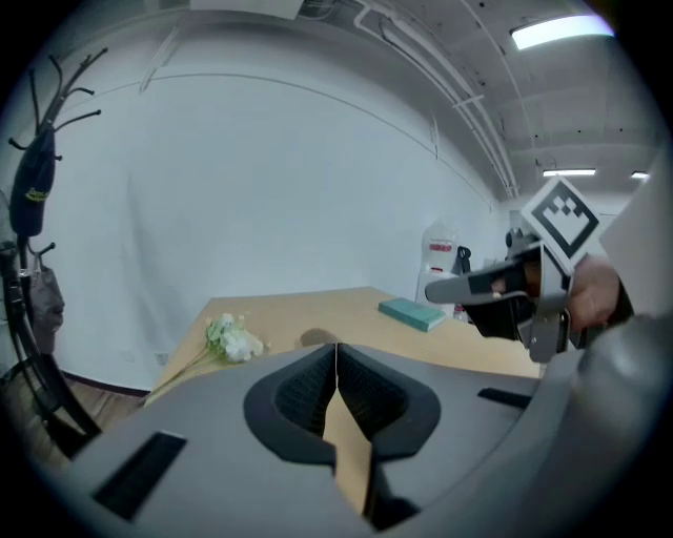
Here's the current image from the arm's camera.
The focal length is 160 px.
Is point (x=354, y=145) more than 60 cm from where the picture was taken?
Yep.

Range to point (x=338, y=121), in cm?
93.3 cm.

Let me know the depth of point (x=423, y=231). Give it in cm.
147.6 cm.

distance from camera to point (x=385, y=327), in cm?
58.0 cm.

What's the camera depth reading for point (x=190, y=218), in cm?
65.0 cm.

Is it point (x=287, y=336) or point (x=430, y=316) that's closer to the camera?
Point (x=287, y=336).

